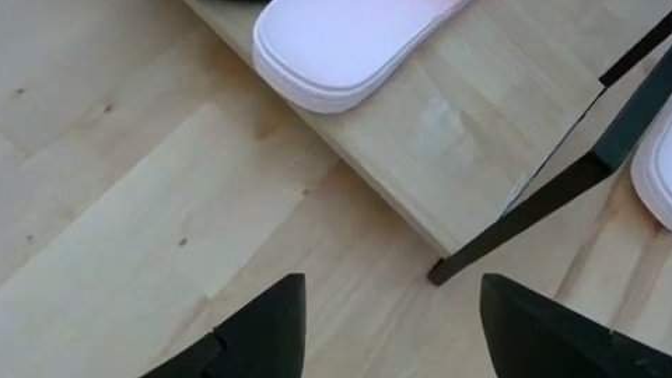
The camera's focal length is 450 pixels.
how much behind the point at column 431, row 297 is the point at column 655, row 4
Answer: 15.7 centimetres
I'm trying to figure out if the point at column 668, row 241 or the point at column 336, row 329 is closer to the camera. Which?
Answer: The point at column 336, row 329
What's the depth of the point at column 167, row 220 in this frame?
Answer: 29.1 centimetres
